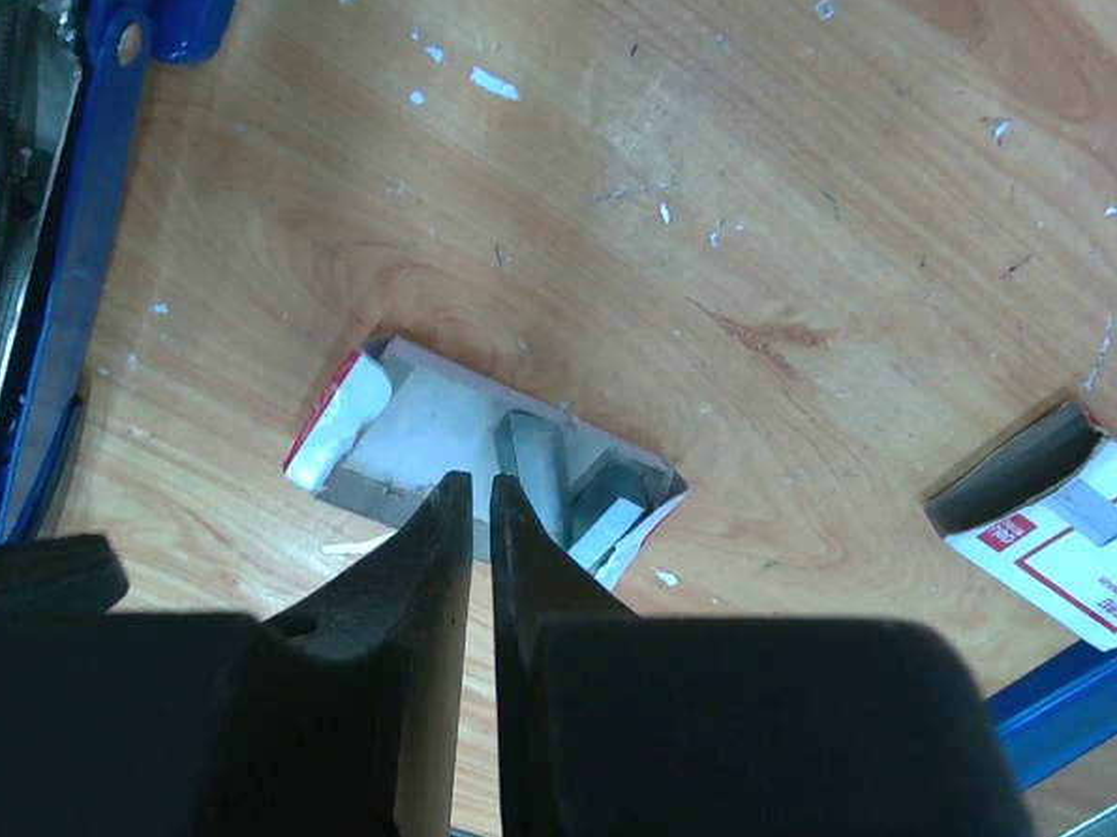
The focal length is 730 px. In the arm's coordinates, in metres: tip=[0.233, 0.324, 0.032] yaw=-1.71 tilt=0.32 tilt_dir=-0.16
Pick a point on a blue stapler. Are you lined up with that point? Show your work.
Blue stapler: at (40, 44)
Going straight down, the gripper lands at: (482, 453)
Offset right in the picture: about -0.057 m
Offset up in the picture: about 0.084 m
Picture right, in the arm's axes = (cos(yaw), sin(yaw)) = (cos(-1.71), sin(-1.71)) = (-0.139, -0.990)
Picture up, in the arm's axes = (-sin(yaw), cos(yaw)) = (0.990, -0.139)
Move = offset right * picture right + offset up * picture up = -0.057 * (-0.139, -0.990) + 0.084 * (0.990, -0.139) = (0.091, 0.045) m
New position = tip + move = (0.233, 0.324) + (0.091, 0.045) = (0.324, 0.369) m
Distance to move = sqrt(0.091^2 + 0.045^2) = 0.102 m
Lined up (within 0.02 m)? 0.102 >= 0.02, so no
